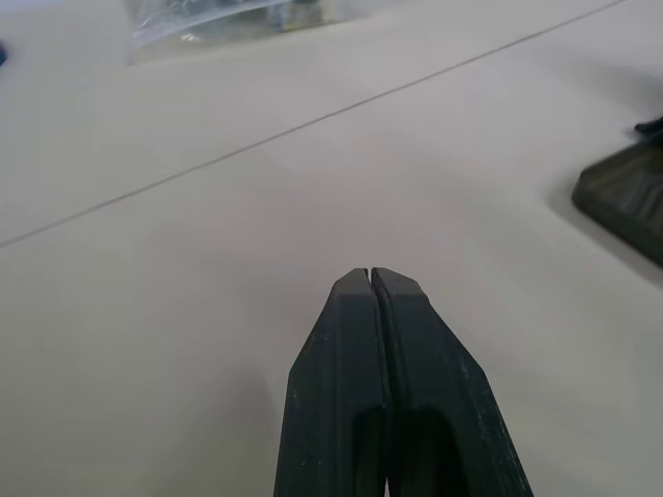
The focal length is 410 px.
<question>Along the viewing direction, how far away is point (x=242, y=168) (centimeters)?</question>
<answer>Around 23.8 centimeters</answer>
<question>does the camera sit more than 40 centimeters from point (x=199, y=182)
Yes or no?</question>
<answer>No</answer>
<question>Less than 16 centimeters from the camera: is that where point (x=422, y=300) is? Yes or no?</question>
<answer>Yes</answer>
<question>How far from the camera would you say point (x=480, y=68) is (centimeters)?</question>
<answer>Around 30.6 centimeters</answer>
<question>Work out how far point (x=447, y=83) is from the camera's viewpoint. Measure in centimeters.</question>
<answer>Around 29.3 centimeters</answer>
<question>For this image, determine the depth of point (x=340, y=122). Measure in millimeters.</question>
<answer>Around 264 millimeters</answer>
